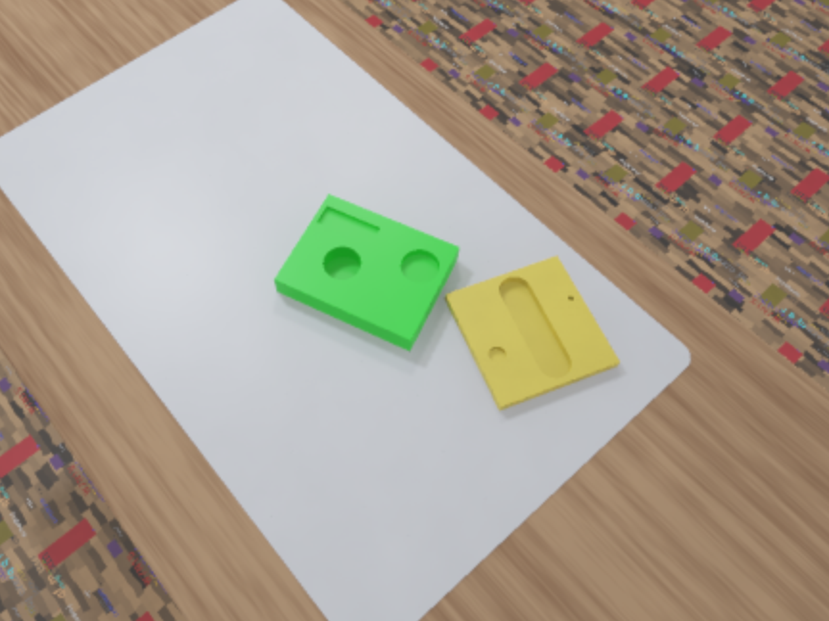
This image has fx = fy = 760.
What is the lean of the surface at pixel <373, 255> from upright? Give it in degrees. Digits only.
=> 90
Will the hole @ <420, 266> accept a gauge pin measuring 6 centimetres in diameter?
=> nope
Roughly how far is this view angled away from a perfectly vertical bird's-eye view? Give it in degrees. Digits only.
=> 27
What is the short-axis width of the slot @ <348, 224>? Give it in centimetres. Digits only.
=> 2
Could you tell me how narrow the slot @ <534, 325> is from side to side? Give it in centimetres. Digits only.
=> 3
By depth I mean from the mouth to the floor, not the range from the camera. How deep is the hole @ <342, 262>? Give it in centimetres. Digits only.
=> 2
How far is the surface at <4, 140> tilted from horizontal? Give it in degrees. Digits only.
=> 2
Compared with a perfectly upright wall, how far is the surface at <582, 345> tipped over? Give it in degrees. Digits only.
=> 90
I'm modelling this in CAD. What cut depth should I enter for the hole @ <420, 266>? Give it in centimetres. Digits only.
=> 1
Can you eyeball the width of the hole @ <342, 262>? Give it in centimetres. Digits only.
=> 3
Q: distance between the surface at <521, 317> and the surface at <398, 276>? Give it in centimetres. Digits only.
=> 12
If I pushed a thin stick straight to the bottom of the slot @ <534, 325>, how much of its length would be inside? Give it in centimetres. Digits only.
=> 1
